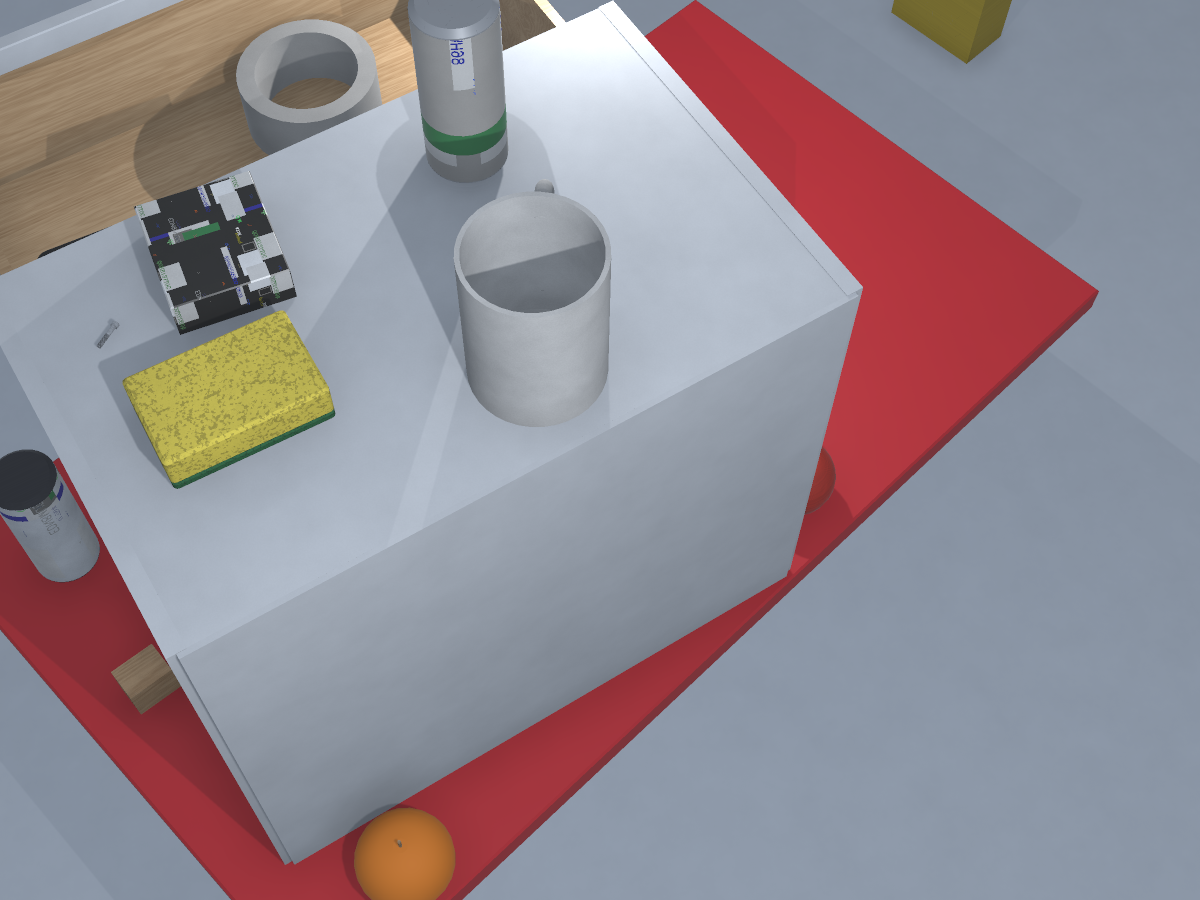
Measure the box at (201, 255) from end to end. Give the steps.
Real size ≈ 7.2 cm
Edges: (157, 270), (273, 232)
Size in the image = √((273 - 157)² + (270 - 232)²) = 122 px
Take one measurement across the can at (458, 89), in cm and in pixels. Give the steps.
Real size ≈ 5.2 cm
Edges: (418, 92), (504, 87)
Size in the image = √((504 - 418)² + (92 - 87)²) = 86 px
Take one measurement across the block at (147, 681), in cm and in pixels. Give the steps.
Real size ≈ 4.0 cm
Edges: (131, 658), (160, 699)
Size in the image = √((160 - 131)² + (699 - 658)²) = 50 px
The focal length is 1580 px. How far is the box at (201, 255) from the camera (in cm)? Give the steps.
Distance from the camera = focal length × real size / size in the image = 1580 × 7.2 / 122 = 93.2 cm
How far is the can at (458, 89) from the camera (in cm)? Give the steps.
Distance from the camera = focal length × real size / size in the image = 1580 × 5.2 / 86 = 95.5 cm
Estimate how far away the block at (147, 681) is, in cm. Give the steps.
Distance from the camera = focal length × real size / size in the image = 1580 × 4.0 / 50 = 126.4 cm
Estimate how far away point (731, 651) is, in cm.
209.3
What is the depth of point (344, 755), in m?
1.080
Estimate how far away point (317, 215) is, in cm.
100.0
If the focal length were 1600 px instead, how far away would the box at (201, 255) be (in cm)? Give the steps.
Distance from the camera = focal length × real size / size in the image = 1600 × 7.2 / 122 = 94.4 cm
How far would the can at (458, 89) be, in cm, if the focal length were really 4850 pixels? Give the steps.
Distance from the camera = focal length × real size / size in the image = 4850 × 5.2 / 86 = 293.3 cm
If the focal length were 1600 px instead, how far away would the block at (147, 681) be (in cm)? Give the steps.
Distance from the camera = focal length × real size / size in the image = 1600 × 4.0 / 50 = 128.0 cm
